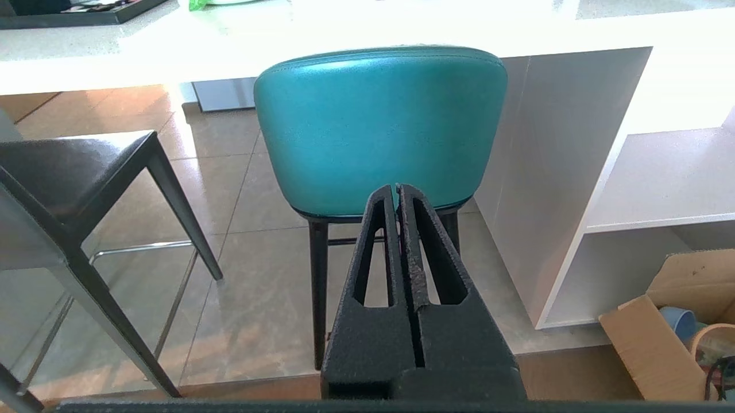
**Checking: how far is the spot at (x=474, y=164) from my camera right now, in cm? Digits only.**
59.1

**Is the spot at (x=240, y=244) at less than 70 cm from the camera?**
No

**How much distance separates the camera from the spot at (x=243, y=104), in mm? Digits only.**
2223

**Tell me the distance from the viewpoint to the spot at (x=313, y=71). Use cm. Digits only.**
43.4

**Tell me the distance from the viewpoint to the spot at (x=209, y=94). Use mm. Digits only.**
2151

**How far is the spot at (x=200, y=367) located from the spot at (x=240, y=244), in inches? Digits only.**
19.0

